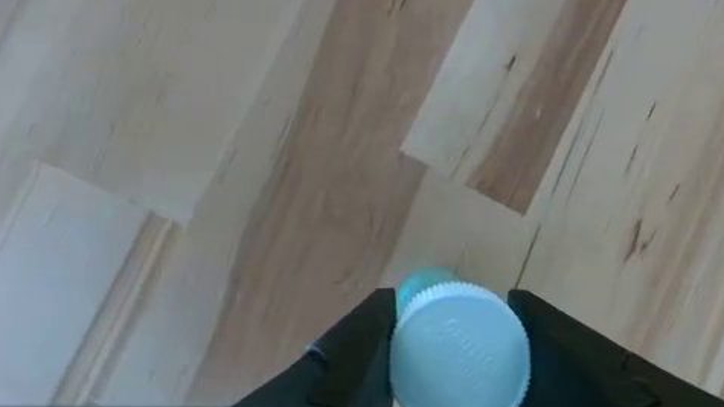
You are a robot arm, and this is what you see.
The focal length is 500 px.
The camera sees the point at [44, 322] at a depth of 15 centimetres.
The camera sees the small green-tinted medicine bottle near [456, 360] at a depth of 9 centimetres.
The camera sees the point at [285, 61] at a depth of 16 centimetres.
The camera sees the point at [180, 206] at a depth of 15 centimetres.
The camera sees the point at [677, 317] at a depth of 16 centimetres.
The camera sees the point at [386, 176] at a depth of 16 centimetres.
